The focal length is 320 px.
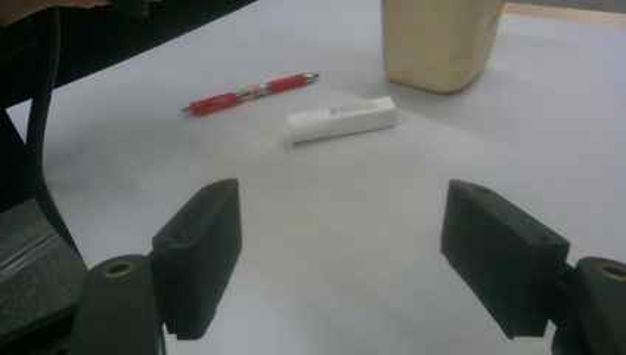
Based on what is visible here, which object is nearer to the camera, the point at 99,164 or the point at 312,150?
the point at 312,150

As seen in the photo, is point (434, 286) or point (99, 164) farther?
point (99, 164)

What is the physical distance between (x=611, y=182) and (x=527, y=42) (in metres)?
0.206

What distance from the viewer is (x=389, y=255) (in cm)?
18.9

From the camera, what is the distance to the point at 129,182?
0.891 ft

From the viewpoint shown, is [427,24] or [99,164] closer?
[427,24]

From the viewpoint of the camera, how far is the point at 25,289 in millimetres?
1056

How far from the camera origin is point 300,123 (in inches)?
10.18

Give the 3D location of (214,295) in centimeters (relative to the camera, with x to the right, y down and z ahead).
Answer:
(-2.4, 2.9, 7.8)

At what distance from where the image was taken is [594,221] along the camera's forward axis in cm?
18.4

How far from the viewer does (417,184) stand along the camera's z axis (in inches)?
8.80

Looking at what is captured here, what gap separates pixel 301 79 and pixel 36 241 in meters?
1.364

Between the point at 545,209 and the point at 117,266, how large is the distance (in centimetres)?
22.3

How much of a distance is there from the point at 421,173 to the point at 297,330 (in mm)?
135

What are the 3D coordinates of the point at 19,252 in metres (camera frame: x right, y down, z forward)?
(-1.067, 0.272, 1.163)

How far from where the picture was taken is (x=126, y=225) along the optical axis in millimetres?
236

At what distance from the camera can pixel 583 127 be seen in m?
0.238

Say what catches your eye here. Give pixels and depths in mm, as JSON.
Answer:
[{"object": "white tube", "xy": [340, 117], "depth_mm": 258}]
